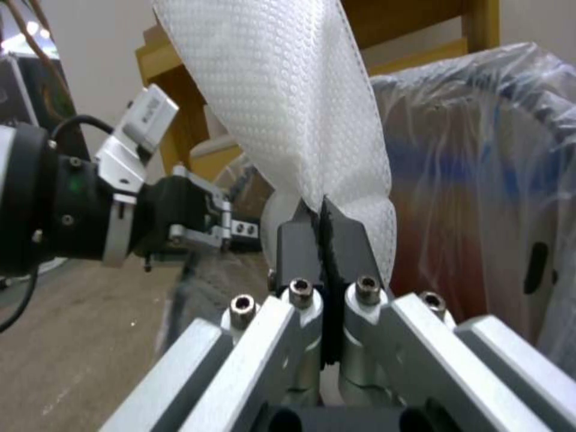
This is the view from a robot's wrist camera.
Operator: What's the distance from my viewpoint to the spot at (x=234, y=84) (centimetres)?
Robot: approx. 14.3 centimetres
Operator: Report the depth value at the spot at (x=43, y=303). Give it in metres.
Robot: approx. 1.619 metres
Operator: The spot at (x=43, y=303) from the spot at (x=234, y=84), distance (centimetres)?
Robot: approx. 204.1 centimetres
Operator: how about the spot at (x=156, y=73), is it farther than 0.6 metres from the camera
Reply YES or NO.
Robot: YES
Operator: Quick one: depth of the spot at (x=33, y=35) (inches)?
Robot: approx. 87.5 inches
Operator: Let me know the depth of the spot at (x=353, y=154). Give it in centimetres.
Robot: approx. 15.3 centimetres
